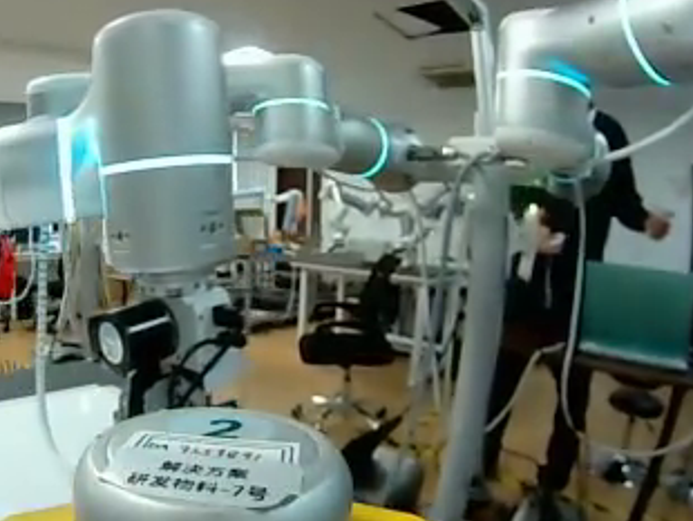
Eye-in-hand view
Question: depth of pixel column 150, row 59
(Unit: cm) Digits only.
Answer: 27.4

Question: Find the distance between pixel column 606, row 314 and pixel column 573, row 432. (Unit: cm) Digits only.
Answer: 71.3

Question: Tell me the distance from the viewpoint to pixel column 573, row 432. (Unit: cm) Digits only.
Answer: 167.6

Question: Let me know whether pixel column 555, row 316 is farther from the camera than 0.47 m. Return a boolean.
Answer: true

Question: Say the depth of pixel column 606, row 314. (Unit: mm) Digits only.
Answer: 1220

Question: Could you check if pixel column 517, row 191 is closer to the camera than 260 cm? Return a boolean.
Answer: true

